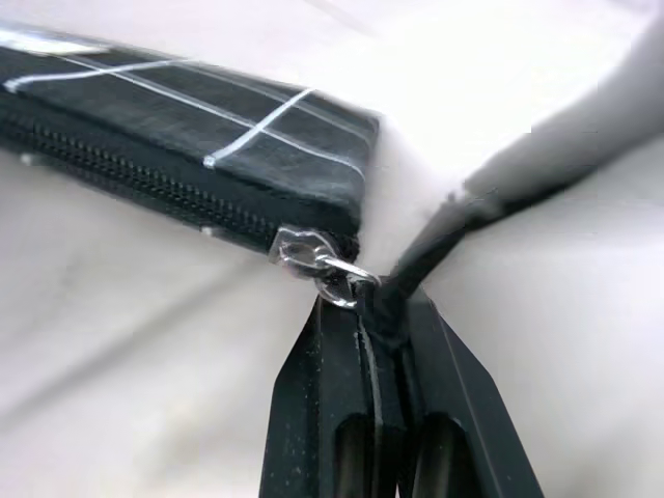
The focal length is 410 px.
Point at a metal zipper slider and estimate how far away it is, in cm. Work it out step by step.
Position in the image: (303, 251)
Opposite edges: (277, 234), (352, 287)
Size in pixels = √((352 − 277)² + (287 − 234)²) = 92 px
True size ≈ 1.9 cm
Depth = focal length × true size / size in pixels = 410 × 1.9 / 92 = 8.5 cm
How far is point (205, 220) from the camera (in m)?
0.09
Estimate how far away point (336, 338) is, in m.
0.07
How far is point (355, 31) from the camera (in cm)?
25.4
